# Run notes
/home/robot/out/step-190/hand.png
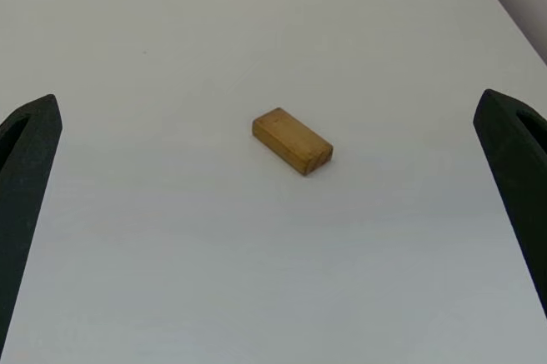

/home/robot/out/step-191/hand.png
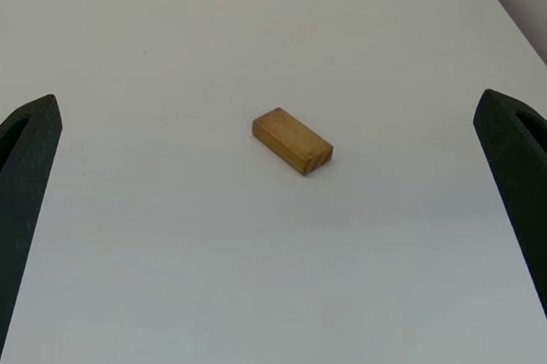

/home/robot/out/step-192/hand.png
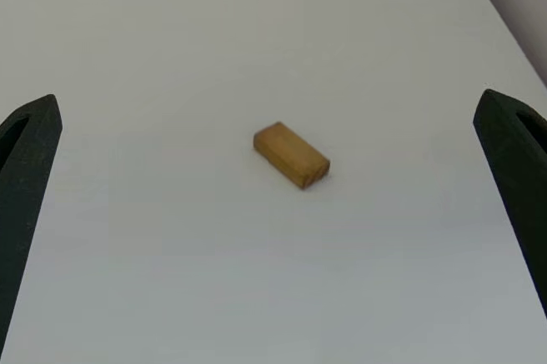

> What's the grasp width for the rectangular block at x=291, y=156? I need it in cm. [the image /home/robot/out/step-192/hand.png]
3.2 centimeters
